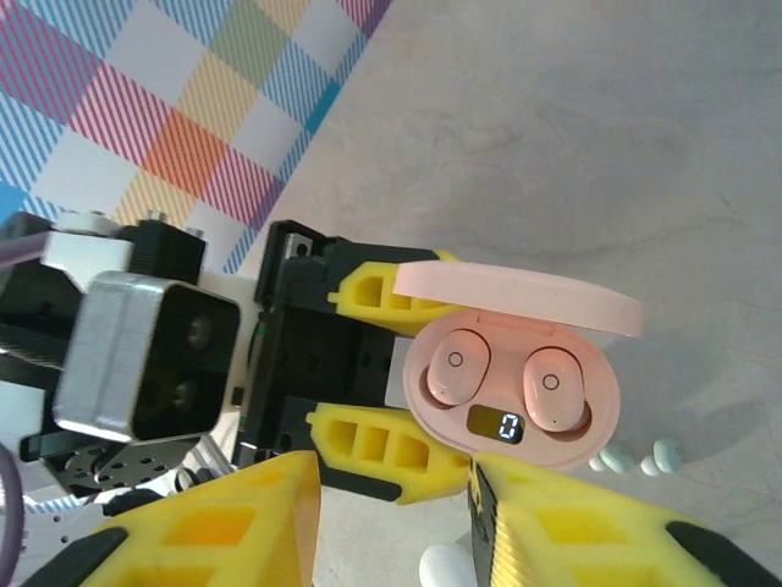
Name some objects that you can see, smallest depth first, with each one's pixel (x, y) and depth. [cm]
1. pink wireless earbud: [552, 378]; 12.2 cm
2. pink wireless earbud: [458, 367]; 13.5 cm
3. white plastic object: [82, 257]; 13.6 cm
4. white plastic object: [91, 223]; 13.7 cm
5. white plastic object: [39, 484]; 23.0 cm
6. white plastic object: [667, 455]; 30.1 cm
7. white plastic object: [648, 465]; 31.0 cm
8. white plastic object: [618, 460]; 31.7 cm
9. white plastic object: [49, 528]; 37.4 cm
10. colorful checkered cloth: [199, 113]; 63.3 cm

